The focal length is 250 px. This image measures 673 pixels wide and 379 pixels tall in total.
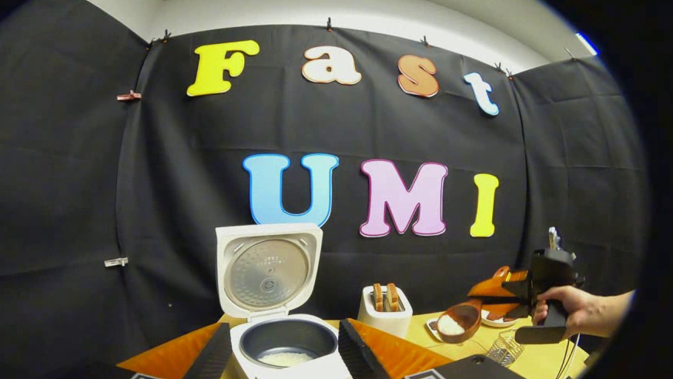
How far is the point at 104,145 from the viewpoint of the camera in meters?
0.579

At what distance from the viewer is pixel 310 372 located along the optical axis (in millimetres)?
275

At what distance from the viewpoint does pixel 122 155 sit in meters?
0.678

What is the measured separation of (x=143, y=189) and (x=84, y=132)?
1.173 feet

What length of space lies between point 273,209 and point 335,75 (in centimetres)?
65.8

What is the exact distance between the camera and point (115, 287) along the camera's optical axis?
0.550 metres

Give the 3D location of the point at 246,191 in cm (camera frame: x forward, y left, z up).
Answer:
(82.8, 31.8, -0.5)

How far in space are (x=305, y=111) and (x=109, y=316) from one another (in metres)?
1.149

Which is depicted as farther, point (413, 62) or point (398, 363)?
point (413, 62)

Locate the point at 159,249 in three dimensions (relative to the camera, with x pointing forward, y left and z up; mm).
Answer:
(716, 653, -248)

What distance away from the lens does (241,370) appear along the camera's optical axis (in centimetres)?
31.7

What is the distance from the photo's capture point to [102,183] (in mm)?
568

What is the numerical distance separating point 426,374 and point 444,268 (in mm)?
982

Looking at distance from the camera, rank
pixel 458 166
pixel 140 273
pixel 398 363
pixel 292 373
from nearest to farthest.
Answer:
1. pixel 398 363
2. pixel 292 373
3. pixel 140 273
4. pixel 458 166

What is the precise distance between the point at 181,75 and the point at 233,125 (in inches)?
15.54

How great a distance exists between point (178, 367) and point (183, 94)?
106.4cm

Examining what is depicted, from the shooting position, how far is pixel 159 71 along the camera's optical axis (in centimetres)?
77.5

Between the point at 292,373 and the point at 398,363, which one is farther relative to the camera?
the point at 292,373

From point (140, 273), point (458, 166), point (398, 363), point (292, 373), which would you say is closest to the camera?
point (398, 363)

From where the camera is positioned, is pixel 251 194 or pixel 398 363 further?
pixel 251 194

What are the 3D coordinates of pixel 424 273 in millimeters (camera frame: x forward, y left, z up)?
(892, -370, -359)

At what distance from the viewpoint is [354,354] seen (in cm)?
10.4

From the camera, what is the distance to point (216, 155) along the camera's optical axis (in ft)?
2.668
